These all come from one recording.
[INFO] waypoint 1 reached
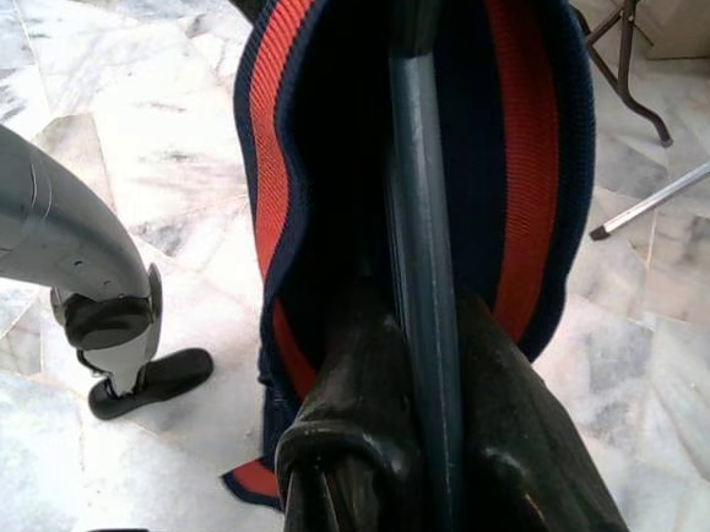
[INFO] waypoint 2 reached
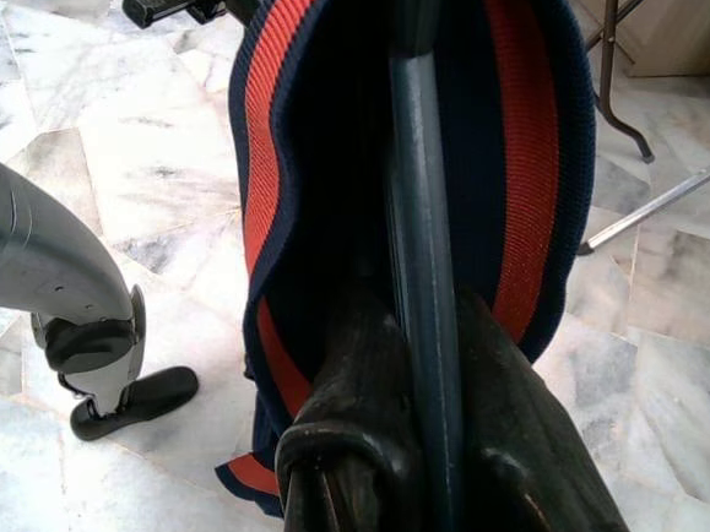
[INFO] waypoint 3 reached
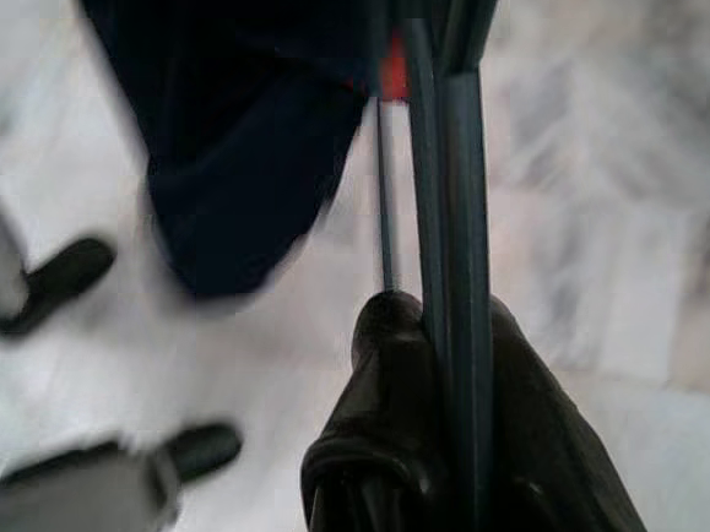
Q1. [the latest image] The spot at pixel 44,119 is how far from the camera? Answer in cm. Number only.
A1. 77.9

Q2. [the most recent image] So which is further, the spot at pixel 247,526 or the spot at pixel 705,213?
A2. spot at pixel 705,213

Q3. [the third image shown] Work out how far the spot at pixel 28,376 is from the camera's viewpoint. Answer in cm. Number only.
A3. 65.2

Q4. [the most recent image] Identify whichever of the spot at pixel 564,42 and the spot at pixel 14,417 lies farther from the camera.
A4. spot at pixel 564,42

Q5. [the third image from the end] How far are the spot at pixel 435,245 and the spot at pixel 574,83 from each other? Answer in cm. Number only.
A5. 4.0

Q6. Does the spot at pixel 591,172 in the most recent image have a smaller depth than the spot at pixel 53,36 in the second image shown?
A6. yes

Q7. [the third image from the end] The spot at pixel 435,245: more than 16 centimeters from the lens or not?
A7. no

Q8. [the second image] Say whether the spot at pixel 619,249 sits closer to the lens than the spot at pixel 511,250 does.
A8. no

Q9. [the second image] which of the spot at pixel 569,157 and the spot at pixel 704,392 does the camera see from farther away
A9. spot at pixel 704,392

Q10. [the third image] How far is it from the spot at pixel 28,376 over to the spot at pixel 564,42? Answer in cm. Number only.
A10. 101.6

